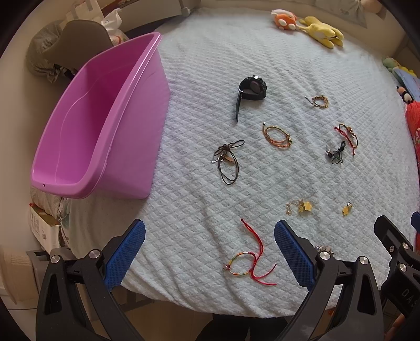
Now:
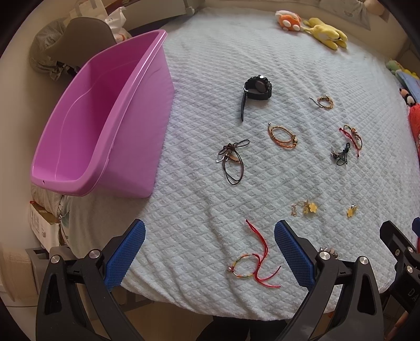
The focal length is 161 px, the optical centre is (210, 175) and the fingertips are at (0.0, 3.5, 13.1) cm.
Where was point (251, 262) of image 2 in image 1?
[247, 260]
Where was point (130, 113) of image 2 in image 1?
[126, 116]
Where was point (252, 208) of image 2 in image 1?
[247, 207]
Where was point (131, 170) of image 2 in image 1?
[129, 172]
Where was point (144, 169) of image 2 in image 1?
[142, 171]
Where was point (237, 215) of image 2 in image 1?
[233, 214]
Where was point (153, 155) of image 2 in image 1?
[150, 157]
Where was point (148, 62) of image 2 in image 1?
[144, 64]
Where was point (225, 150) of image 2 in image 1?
[220, 151]
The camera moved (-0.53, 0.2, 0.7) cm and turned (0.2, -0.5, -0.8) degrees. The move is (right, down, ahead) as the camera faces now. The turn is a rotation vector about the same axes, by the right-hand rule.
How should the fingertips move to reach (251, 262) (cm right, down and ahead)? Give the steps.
In image 1: (247, 260)
Lens distortion: too large to triangulate
Estimated depth ≈ 24.7 cm
Right of the camera ≈ 7.2 cm
Down from the camera ≈ 15.3 cm
Offset = (right, down, depth) - fingertips = (7.2, 15.3, 24.7) - (0.0, 3.5, 13.1) = (7.2, 11.8, 11.6) cm
Between the fingers? no
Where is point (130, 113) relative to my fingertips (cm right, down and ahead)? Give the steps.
In image 1: (126, 116)
Lens distortion: too large to triangulate
Estimated depth ≈ 18.6 cm
Right of the camera ≈ -10.8 cm
Down from the camera ≈ -8.3 cm
Offset = (right, down, depth) - fingertips = (-10.8, -8.3, 18.6) - (0.0, 3.5, 13.1) = (-10.8, -11.8, 5.5) cm
Between the fingers? no
